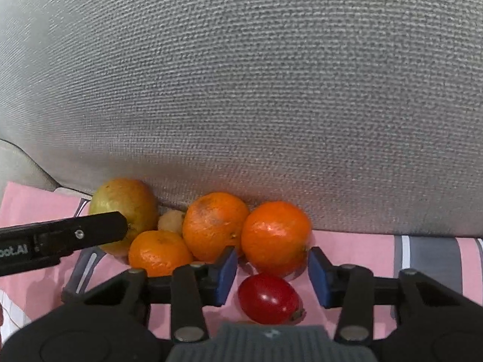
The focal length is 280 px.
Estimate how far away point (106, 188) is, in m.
0.172
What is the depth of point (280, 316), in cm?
11.5
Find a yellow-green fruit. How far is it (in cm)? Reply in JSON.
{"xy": [126, 204], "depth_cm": 16.7}
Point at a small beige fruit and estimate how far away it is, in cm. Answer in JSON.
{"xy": [171, 221], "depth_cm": 19.0}
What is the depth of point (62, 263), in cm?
19.1
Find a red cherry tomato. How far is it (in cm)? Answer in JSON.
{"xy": [270, 299], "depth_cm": 11.7}
